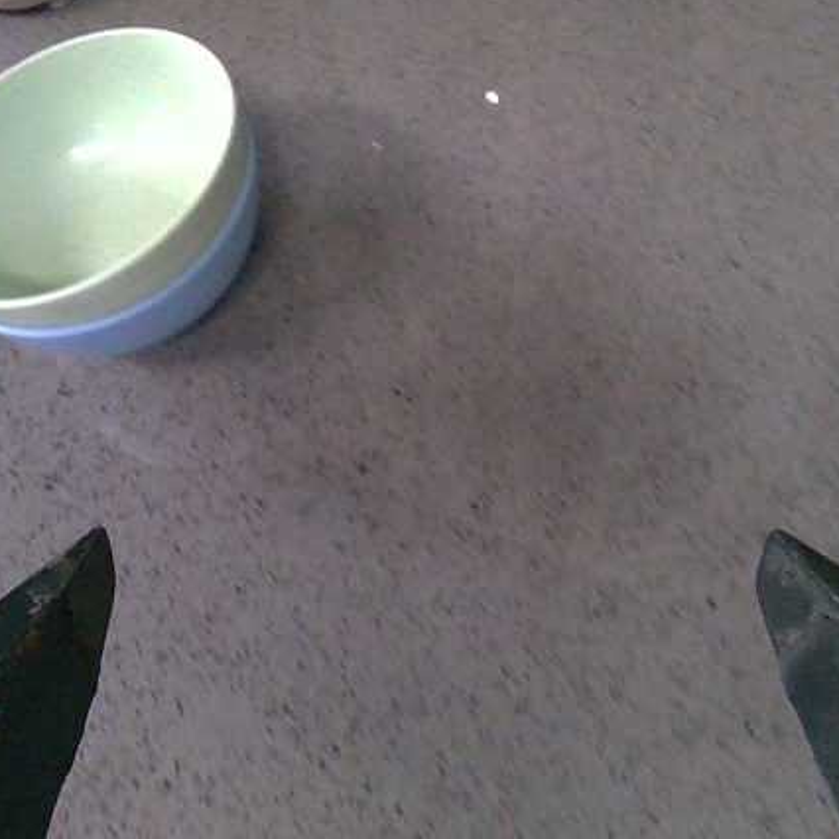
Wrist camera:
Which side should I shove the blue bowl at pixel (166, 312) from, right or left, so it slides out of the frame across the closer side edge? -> right
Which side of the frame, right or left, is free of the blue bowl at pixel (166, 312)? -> right
